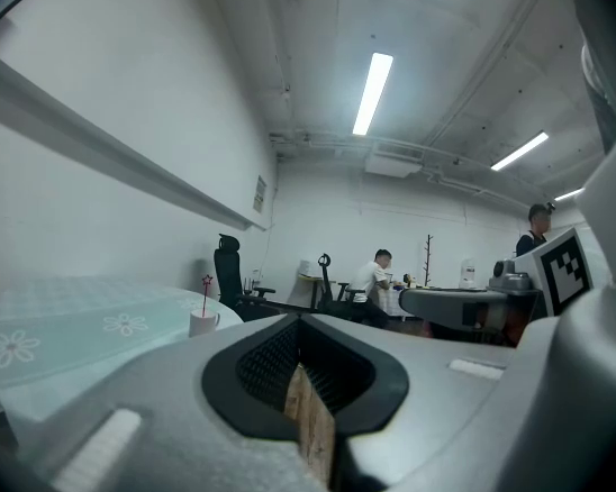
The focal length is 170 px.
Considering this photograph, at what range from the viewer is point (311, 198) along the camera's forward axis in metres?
3.322

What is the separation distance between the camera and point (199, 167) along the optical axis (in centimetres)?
114.5

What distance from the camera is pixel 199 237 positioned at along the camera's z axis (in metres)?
1.535

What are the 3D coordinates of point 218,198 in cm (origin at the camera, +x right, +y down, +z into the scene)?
(-88.9, -47.0, 151.5)

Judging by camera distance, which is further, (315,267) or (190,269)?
(315,267)

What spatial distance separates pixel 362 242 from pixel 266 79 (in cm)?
303.1

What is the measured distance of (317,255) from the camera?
3.214 meters

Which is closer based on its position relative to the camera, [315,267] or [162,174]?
[162,174]

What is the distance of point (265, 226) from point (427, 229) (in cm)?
333.0

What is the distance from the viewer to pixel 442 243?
316.4 cm

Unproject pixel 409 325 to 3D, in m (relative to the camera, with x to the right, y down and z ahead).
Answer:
(1.763, 1.391, 2.615)

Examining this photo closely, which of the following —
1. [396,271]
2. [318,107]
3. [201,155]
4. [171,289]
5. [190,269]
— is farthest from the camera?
[396,271]

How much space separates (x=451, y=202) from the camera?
3.229 meters

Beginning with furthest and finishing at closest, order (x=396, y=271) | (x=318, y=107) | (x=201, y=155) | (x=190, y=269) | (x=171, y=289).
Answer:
(x=396, y=271) > (x=318, y=107) > (x=190, y=269) > (x=201, y=155) > (x=171, y=289)

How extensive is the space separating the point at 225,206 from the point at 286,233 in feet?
5.466

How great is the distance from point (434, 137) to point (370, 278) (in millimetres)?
2625

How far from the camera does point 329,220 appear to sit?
326.7 cm

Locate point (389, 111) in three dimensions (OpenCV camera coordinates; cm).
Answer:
(127.8, -200.8, 200.8)

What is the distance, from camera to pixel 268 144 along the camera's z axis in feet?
8.576

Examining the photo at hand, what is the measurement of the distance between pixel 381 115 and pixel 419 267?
2.905 m

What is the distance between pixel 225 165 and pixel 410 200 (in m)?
3.519

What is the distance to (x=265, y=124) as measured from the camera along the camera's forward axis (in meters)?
2.317

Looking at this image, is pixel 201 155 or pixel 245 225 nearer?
pixel 201 155
